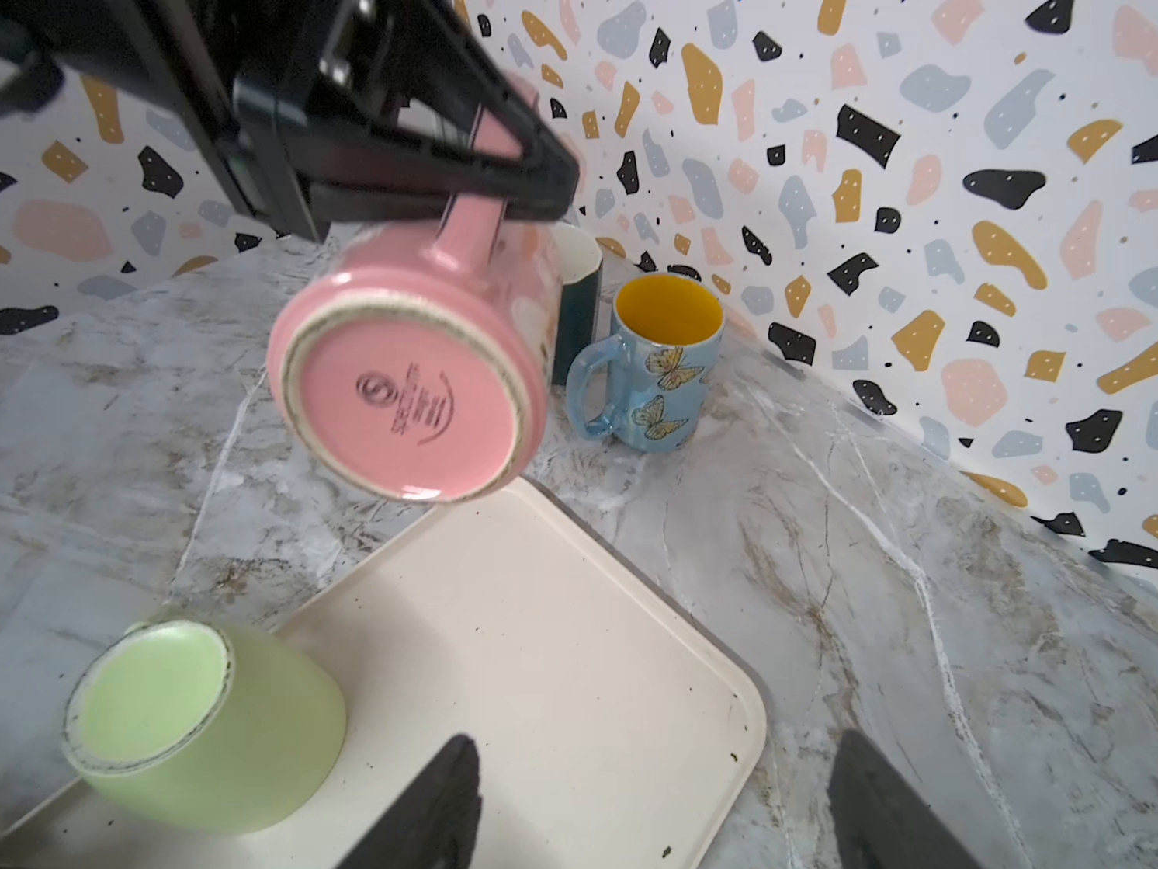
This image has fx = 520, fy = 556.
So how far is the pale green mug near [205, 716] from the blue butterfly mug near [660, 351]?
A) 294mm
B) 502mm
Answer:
A) 294mm
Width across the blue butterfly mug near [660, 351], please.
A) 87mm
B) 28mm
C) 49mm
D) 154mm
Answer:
A) 87mm
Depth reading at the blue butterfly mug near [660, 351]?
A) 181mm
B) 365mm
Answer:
B) 365mm
